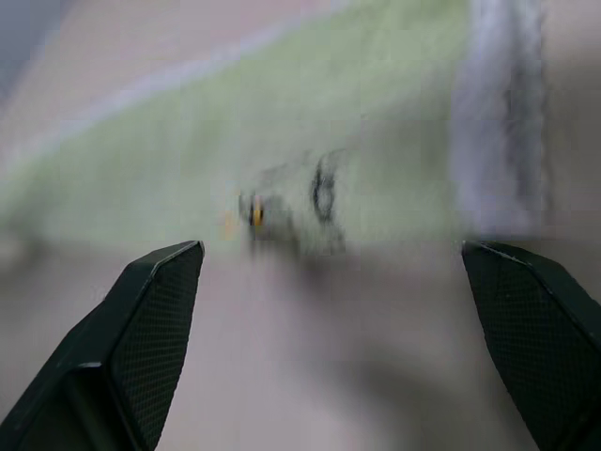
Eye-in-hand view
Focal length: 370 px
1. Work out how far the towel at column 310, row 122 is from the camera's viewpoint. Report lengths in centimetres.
I'd say 13.1 centimetres.
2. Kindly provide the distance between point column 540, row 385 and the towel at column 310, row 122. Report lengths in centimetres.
My estimate is 10.0 centimetres.
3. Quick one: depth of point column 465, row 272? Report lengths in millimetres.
Around 91 millimetres.
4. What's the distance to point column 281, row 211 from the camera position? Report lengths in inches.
About 5.0 inches.
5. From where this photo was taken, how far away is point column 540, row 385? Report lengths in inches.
About 2.6 inches from the camera.
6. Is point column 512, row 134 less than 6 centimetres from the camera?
no
